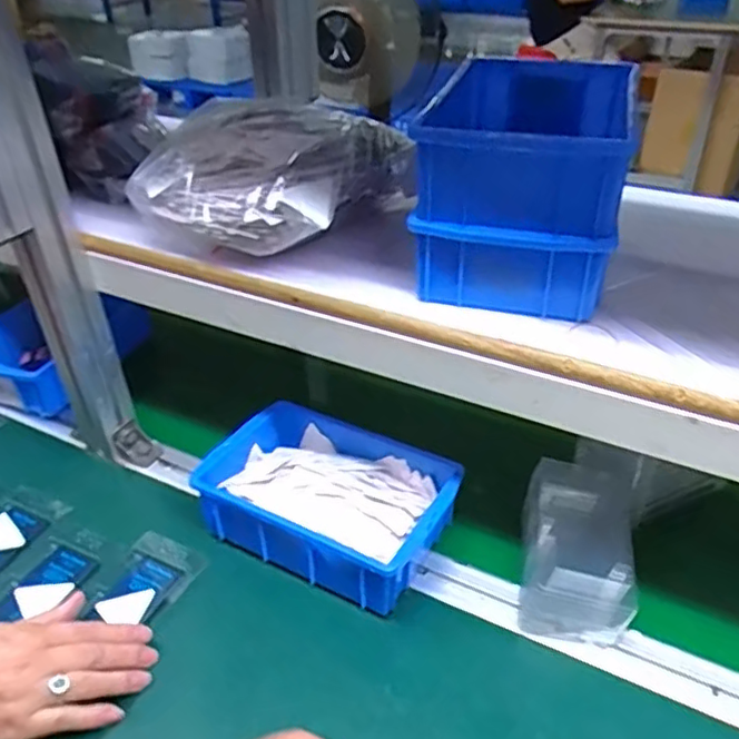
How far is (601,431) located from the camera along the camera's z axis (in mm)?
463

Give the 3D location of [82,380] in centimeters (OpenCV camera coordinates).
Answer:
(-26.7, 1.0, 64.9)

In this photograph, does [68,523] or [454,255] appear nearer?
[454,255]

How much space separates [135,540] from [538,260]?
16.39 inches

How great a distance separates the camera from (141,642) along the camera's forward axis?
0.520m

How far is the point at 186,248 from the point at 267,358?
1.588 ft

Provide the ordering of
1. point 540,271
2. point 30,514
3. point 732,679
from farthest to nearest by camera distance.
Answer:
1. point 30,514
2. point 732,679
3. point 540,271

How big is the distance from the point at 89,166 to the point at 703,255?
1.749 ft

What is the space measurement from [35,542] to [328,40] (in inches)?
48.59

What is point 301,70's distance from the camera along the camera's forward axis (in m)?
0.813

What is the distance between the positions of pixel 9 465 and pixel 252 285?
14.47 inches

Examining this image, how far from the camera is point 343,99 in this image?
159.3 cm

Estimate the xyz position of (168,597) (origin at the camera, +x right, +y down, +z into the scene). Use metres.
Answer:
(-0.162, 0.184, 0.561)

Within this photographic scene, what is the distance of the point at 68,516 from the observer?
2.090 feet

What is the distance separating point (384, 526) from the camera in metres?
0.559

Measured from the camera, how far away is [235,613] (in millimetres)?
553

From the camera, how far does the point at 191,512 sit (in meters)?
0.637

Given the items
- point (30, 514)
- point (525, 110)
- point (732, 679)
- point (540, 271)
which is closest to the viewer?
point (540, 271)

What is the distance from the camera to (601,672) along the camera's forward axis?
0.513 metres

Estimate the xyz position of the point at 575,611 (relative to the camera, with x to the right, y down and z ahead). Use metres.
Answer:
(0.157, 0.185, 0.530)

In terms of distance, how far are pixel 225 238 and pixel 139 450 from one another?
287 millimetres

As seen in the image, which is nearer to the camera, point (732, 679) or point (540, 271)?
point (540, 271)
